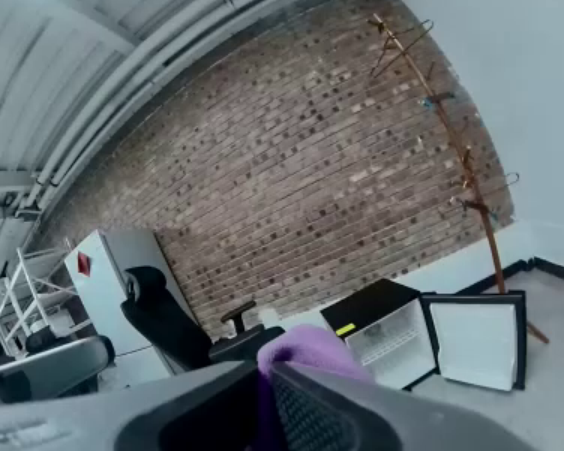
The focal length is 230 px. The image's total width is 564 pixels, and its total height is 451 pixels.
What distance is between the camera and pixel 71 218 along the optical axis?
6.559ft

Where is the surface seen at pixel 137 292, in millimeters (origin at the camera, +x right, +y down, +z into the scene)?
(-611, 278, 824)

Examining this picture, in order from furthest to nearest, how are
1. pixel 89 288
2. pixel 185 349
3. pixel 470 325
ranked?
pixel 89 288 → pixel 185 349 → pixel 470 325

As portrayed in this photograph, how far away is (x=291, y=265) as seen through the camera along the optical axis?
1.574 metres

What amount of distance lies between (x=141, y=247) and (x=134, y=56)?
1404mm

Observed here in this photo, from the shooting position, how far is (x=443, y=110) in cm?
82.3

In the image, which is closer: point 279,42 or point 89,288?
point 89,288

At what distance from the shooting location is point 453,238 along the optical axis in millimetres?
1346

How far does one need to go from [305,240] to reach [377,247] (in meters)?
0.485

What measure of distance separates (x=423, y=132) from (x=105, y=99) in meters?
2.321

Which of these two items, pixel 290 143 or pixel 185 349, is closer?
pixel 185 349

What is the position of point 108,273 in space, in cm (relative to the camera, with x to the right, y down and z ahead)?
(-109.3, 28.5, 118.6)

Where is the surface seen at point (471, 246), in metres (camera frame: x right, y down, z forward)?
(1.307, 0.116, 1.320)

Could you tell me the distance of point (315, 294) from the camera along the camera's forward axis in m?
1.562

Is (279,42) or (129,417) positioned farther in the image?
(279,42)

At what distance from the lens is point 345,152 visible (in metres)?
1.439

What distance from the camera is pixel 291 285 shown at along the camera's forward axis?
158.8cm

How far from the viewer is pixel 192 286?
5.739 feet

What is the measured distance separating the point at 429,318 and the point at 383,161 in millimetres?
983

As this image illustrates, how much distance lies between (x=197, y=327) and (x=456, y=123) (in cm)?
208.5

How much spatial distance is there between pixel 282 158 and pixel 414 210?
3.071ft

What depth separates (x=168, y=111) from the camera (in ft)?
5.402

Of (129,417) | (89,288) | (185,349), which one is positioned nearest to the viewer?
(129,417)
